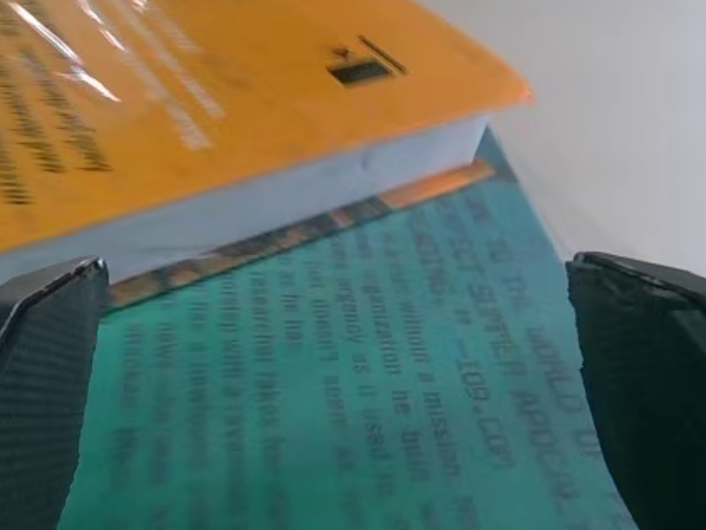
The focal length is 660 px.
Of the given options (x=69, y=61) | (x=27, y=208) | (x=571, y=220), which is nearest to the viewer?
(x=27, y=208)

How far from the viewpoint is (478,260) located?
169mm

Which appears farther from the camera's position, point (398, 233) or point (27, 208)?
point (398, 233)

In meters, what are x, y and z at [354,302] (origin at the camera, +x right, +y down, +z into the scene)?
(0.000, 0.008, 0.152)

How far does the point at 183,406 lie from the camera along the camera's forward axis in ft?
0.412

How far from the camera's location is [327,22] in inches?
7.52

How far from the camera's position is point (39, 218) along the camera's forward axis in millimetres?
115

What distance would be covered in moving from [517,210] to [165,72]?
104 millimetres

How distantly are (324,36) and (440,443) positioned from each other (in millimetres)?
115

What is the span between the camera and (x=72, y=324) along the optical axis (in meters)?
0.083

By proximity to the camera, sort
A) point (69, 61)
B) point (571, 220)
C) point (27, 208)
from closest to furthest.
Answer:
point (27, 208)
point (69, 61)
point (571, 220)

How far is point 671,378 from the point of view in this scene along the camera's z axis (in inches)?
3.11

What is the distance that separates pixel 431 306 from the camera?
15.4 cm

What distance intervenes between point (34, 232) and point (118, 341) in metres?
0.030

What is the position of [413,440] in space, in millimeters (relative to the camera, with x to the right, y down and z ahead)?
(11, 32, 129)

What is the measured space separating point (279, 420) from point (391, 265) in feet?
0.166

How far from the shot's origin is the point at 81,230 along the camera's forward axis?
0.118 meters

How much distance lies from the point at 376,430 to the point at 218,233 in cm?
5.4

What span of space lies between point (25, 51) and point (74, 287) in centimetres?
9.7

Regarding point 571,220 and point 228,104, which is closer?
point 228,104

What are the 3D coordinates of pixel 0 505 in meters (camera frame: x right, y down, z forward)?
(-0.034, 0.024, 0.063)

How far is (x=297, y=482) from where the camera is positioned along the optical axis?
120 millimetres
